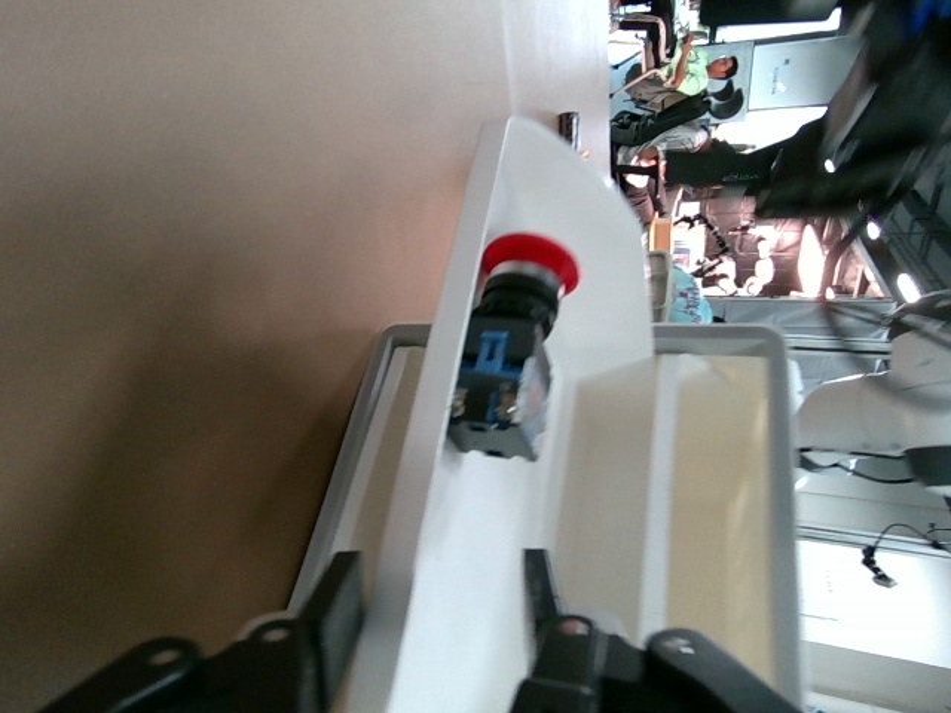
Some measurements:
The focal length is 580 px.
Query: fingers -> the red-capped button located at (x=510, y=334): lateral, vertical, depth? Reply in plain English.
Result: Estimate: 0.8 in right, 2.7 in up and 1.1 in forward.
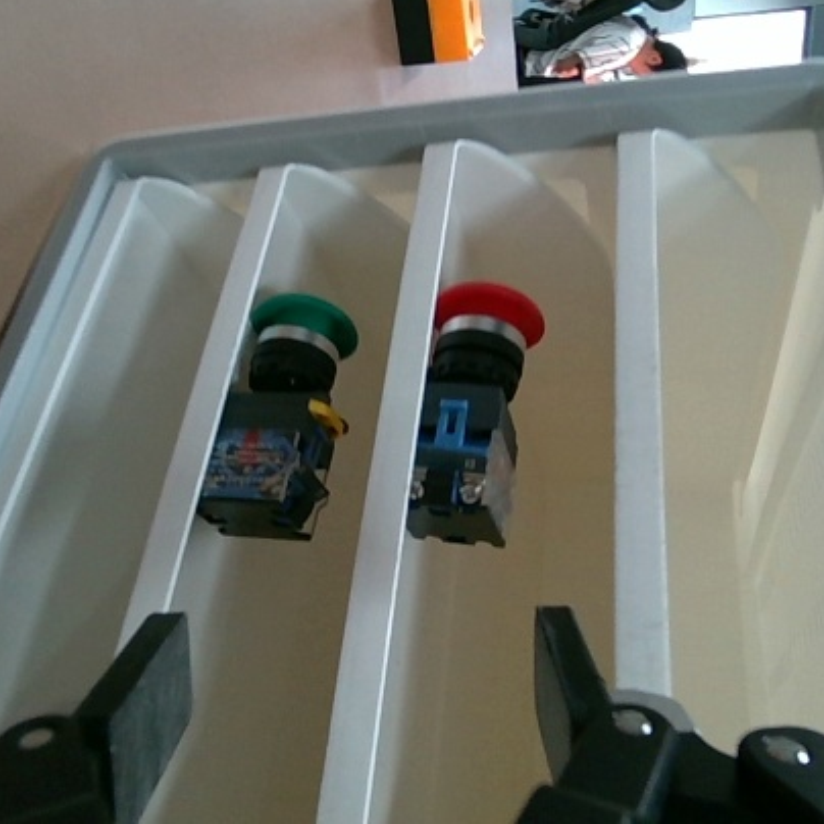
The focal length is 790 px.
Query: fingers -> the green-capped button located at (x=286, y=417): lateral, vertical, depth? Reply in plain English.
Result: Estimate: 1.2 in left, 1.3 in up and 3.3 in forward.
